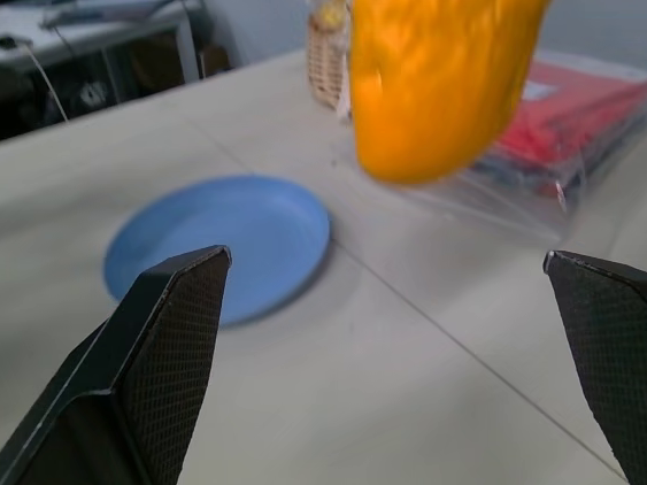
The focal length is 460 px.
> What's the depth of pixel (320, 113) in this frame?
Around 24.3 inches.
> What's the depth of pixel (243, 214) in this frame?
Around 17.4 inches.
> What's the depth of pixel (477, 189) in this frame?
Around 15.8 inches.
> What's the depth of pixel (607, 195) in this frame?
Around 16.3 inches.
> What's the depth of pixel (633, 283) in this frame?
Around 2.9 inches.
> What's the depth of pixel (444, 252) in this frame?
Around 15.0 inches.
